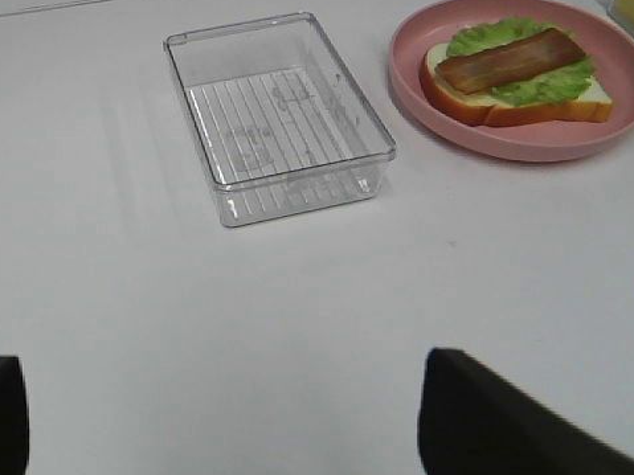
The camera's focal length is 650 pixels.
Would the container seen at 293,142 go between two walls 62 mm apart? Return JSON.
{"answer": false}
